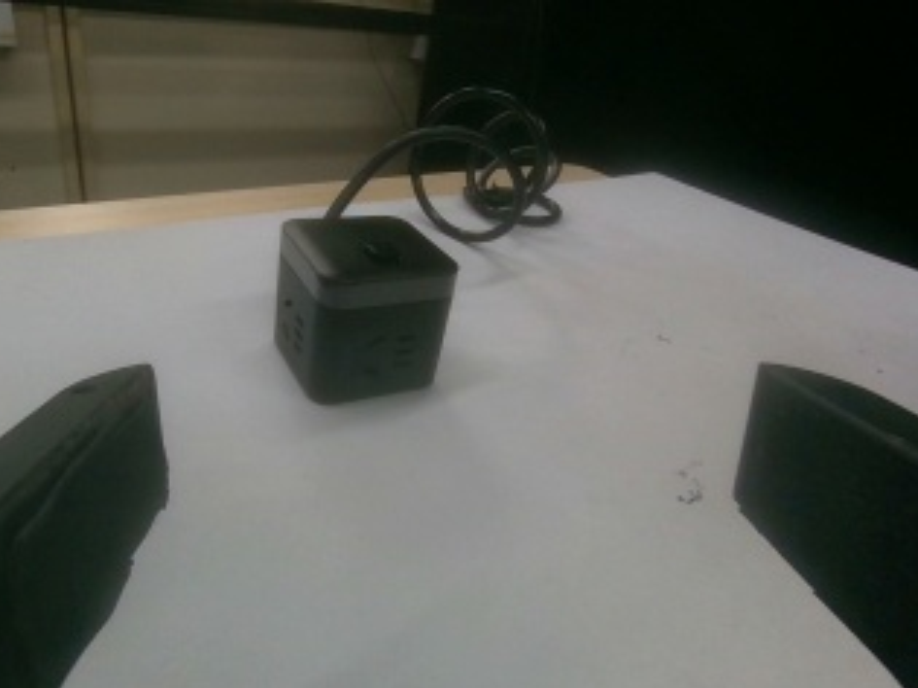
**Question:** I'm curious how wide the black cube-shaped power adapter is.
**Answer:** 7.0 centimetres

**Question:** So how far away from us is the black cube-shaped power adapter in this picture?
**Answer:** 23.3 centimetres

